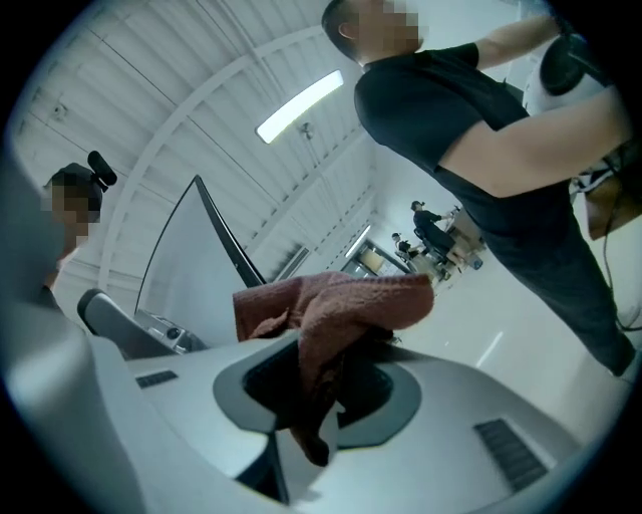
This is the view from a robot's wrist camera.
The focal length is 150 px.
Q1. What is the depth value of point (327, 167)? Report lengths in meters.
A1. ~2.190 meters

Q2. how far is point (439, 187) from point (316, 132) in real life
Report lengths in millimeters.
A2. ~2344 millimeters

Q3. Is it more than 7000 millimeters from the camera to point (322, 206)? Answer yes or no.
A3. No

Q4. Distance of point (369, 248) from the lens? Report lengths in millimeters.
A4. ~4981 millimeters

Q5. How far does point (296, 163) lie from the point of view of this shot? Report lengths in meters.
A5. ~1.980 meters

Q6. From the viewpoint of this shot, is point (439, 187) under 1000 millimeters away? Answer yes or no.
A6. No

